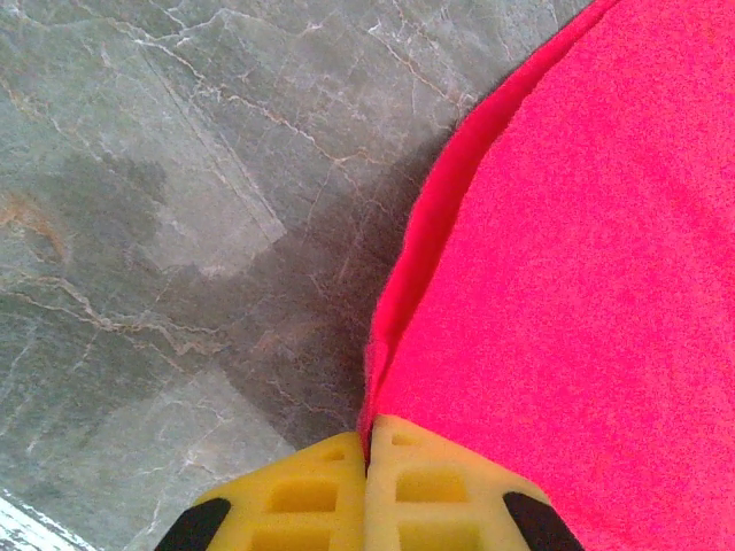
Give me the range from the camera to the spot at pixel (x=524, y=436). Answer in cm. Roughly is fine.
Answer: 18 cm
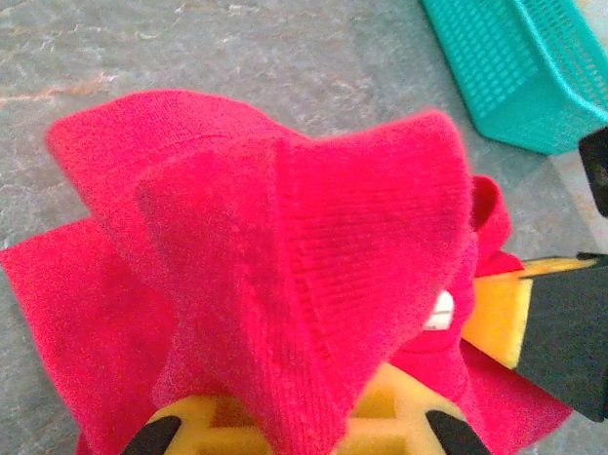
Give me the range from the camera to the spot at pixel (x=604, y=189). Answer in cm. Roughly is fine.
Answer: 18 cm
